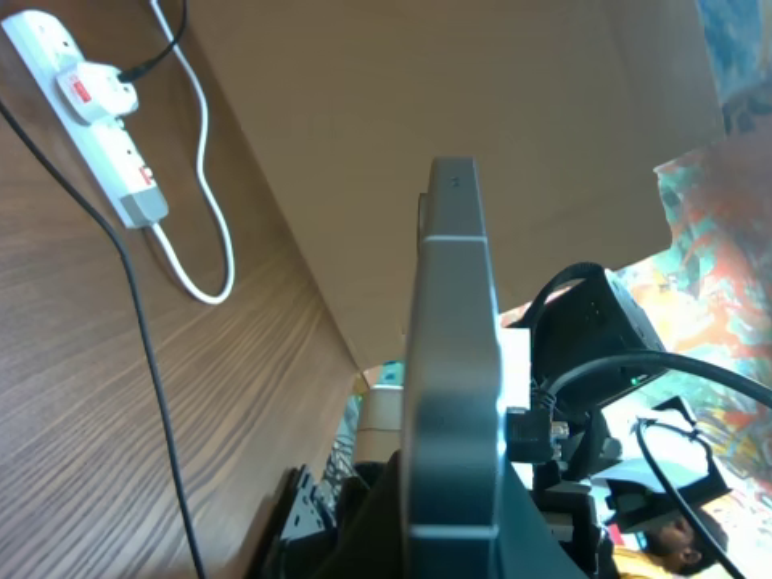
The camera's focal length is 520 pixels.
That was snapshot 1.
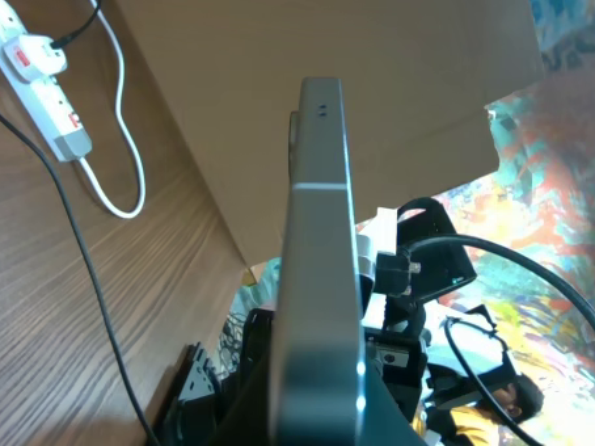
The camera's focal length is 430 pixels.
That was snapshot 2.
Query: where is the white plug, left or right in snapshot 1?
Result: Left
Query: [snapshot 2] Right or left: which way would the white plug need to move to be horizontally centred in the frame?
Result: Right
